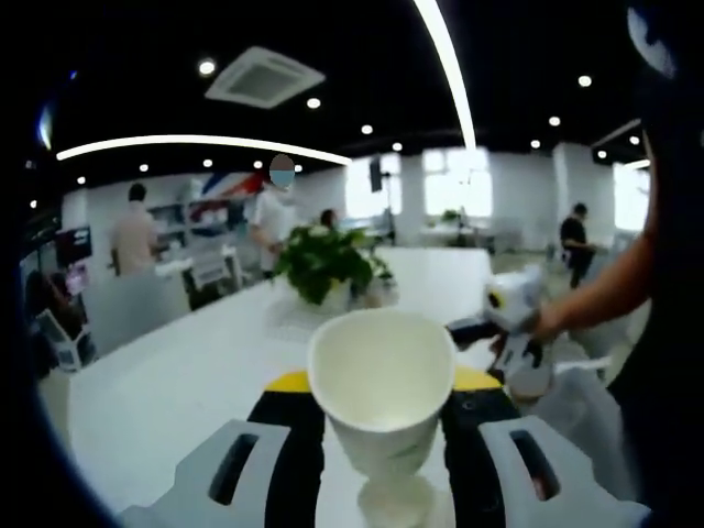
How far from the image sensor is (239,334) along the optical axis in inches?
26.04

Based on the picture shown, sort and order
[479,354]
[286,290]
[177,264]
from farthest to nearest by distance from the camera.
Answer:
[177,264]
[286,290]
[479,354]

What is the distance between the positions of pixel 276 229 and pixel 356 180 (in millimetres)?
4881

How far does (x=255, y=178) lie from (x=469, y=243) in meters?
5.417

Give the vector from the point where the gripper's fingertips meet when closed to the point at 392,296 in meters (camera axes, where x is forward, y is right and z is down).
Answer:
(0.713, 0.065, 0.042)

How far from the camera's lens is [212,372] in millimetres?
462

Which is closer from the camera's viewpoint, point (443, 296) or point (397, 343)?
point (397, 343)

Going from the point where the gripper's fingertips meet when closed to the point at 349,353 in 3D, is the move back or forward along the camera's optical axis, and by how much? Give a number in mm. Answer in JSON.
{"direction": "back", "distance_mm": 27}

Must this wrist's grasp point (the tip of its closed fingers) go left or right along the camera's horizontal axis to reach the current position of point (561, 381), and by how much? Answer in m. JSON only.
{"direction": "right", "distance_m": 0.398}

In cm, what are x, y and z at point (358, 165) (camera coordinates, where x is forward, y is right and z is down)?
(579.0, -44.0, -278.8)

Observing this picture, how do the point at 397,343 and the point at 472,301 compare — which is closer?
the point at 397,343

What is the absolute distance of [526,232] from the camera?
175.67 inches

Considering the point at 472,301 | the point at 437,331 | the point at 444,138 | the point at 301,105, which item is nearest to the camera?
the point at 437,331

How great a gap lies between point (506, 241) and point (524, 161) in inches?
76.78

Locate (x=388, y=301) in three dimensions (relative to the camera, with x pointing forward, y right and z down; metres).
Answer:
(0.828, 0.051, 0.111)

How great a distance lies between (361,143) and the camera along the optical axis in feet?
17.014

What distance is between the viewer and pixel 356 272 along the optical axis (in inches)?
29.58

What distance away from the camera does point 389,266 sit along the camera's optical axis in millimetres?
1391

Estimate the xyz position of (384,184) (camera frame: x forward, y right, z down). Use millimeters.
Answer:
(2055, 90, -792)

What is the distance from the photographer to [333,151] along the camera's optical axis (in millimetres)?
5560

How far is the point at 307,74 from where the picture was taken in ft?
5.086

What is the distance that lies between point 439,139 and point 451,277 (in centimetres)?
498.3

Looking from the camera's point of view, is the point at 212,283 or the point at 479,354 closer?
the point at 479,354

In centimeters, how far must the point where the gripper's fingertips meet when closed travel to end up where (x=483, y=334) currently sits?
28.7

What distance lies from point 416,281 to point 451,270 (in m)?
0.268

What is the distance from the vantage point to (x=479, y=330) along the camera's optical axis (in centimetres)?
34.2

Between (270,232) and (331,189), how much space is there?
5201 millimetres
